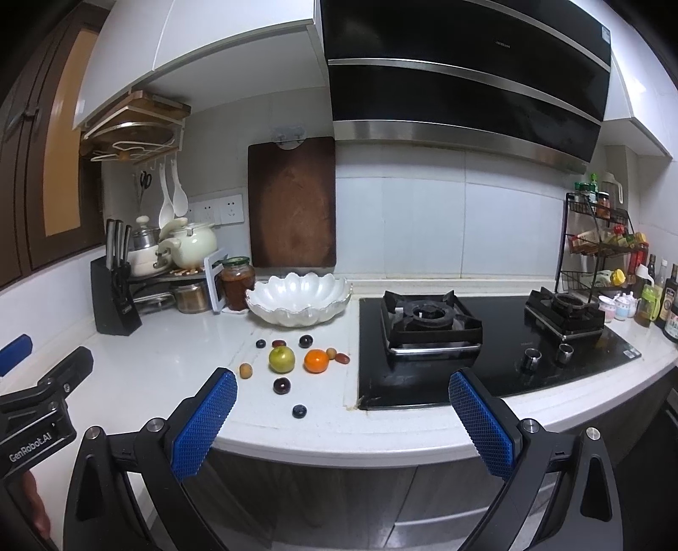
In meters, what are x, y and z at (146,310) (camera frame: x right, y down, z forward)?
(-0.693, 0.067, 0.734)

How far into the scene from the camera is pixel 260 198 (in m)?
0.730

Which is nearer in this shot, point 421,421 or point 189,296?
point 421,421

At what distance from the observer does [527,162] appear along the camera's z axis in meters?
0.643

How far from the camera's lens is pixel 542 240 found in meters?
0.733

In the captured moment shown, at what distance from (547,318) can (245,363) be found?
740mm

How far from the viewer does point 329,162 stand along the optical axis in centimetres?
68.2

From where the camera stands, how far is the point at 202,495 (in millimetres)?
314

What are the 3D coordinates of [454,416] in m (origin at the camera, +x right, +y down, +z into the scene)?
(0.169, 0.189, 0.337)

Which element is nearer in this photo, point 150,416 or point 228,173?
point 150,416

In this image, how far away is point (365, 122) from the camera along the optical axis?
558 mm

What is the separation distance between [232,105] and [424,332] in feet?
2.873

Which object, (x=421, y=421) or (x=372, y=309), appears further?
(x=372, y=309)

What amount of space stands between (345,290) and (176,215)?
588 millimetres

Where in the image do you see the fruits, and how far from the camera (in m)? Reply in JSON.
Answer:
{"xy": [281, 359], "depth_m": 0.443}

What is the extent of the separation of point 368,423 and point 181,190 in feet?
2.639

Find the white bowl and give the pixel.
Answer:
(297, 303)

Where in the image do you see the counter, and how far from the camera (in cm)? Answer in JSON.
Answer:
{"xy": [170, 360], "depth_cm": 47.5}

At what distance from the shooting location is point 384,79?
18.85 inches

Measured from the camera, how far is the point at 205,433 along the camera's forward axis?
7.5 cm
